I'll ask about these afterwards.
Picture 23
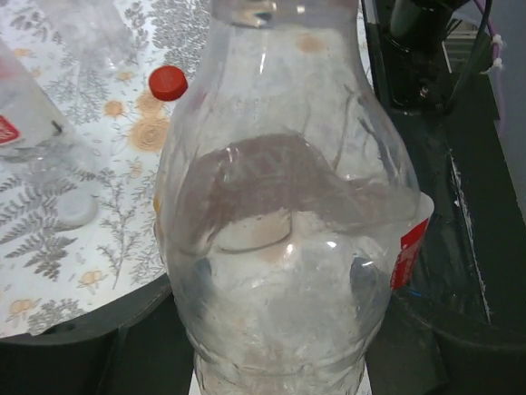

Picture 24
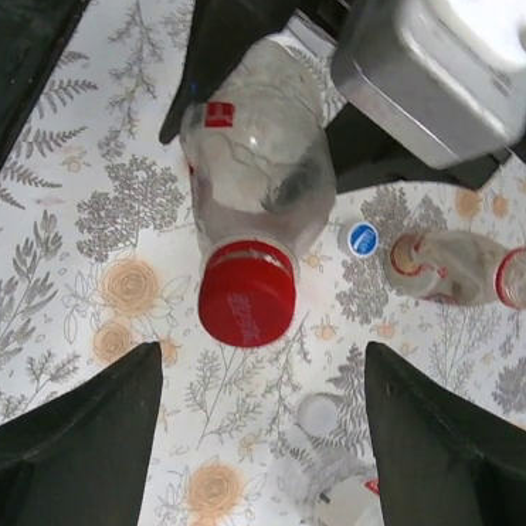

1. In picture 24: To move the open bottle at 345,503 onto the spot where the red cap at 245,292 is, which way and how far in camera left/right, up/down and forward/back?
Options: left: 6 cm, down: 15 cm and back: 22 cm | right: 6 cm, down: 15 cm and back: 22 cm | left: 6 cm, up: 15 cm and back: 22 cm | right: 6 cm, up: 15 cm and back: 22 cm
left: 6 cm, up: 15 cm and back: 22 cm
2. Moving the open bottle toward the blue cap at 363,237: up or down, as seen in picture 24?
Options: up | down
up
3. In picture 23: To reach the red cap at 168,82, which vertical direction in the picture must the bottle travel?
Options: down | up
up
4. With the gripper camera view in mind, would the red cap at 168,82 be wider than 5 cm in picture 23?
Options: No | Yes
No
